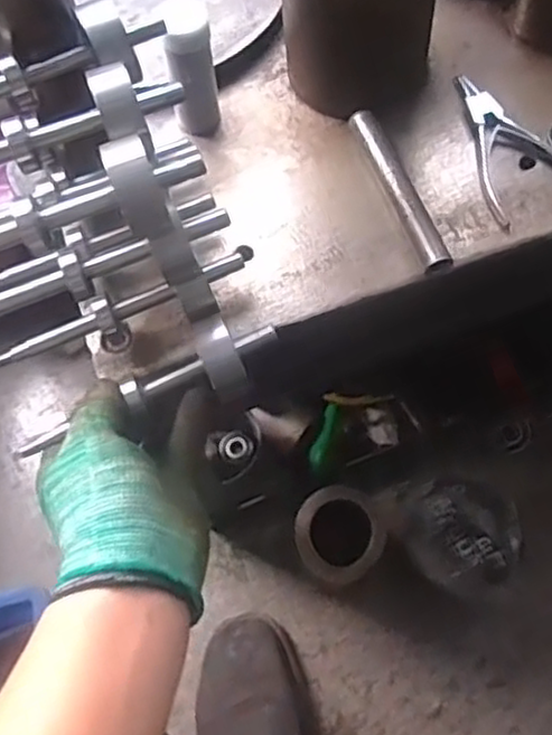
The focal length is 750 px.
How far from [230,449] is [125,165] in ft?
1.90

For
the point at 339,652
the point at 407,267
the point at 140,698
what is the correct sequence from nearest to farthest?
the point at 140,698 < the point at 407,267 < the point at 339,652

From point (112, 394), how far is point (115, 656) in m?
0.15

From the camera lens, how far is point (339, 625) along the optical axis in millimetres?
856

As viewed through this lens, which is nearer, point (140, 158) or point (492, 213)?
point (140, 158)

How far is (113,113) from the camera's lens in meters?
0.39

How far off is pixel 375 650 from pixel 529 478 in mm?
258

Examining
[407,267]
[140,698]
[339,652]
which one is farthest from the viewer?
[339,652]

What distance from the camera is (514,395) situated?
0.88 meters

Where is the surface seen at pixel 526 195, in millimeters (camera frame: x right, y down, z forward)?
(185, -127, 524)

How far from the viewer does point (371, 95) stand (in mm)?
534

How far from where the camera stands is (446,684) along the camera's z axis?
826 millimetres

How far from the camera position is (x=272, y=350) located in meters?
0.89

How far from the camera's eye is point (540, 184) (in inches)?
20.74

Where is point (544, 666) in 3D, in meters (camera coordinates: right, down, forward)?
(0.284, 0.306, 0.820)

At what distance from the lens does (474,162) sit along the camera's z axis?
0.54 meters

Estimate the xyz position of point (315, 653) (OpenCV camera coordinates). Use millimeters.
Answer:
(45, 294, 843)

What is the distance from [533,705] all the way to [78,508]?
62.0 centimetres

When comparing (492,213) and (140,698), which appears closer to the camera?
(140,698)

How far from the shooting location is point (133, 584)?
0.37 meters

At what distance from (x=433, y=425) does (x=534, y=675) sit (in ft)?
0.90

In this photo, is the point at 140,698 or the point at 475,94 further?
the point at 475,94

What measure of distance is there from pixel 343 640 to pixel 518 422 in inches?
12.22
